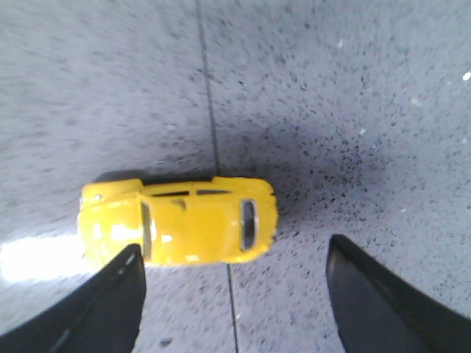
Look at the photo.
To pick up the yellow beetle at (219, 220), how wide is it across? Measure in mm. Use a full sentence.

Side to side, the width of the yellow beetle at (219, 220) is about 40 mm.

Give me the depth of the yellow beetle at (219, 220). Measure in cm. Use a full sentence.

Measured from the camera, the yellow beetle at (219, 220) is 16.6 cm away.

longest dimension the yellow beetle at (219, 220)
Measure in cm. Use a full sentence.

The longest side of the yellow beetle at (219, 220) is approximately 9.7 cm.

